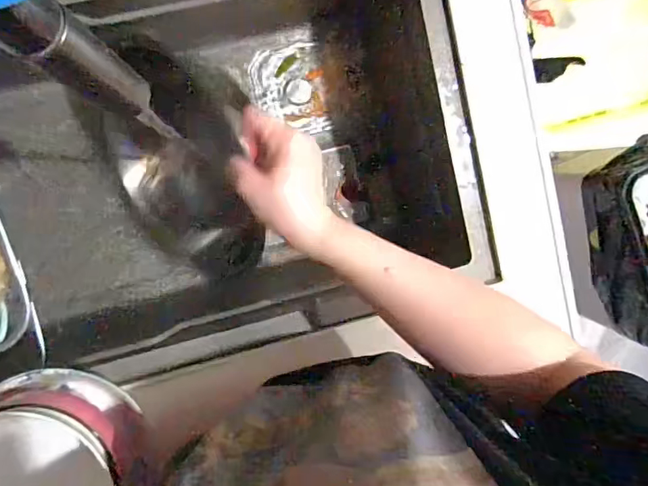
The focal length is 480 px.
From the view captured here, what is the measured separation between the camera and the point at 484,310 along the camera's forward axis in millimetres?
371

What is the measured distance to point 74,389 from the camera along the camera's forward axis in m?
0.471

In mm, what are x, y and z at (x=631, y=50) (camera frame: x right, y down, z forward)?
(750, -474, 1178)

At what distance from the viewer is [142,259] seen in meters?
0.675

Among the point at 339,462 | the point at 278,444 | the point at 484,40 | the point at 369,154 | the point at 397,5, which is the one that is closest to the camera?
the point at 339,462

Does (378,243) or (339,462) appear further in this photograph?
(378,243)

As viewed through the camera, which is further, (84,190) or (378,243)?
(84,190)

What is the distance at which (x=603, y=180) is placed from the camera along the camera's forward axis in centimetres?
65.9

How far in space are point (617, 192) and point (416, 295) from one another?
424 millimetres

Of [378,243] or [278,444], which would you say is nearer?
[278,444]

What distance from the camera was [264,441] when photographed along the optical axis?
13.65 inches

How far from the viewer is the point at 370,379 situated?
0.373 metres

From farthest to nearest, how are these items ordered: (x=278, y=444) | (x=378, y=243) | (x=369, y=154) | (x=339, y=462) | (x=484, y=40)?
(x=369, y=154), (x=484, y=40), (x=378, y=243), (x=278, y=444), (x=339, y=462)

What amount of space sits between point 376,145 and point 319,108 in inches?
3.96

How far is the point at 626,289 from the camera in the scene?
0.671 meters

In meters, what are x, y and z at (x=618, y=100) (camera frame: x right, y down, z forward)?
(0.745, -0.368, 1.233)

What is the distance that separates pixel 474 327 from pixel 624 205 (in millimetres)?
406

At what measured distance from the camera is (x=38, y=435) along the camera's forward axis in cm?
43.0

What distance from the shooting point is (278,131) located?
381 millimetres

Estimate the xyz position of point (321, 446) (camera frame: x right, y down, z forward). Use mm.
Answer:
(-3, 129, 316)

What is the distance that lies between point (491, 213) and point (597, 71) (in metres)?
0.938

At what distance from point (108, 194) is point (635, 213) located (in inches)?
27.60

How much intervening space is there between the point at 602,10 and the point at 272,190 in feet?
3.856
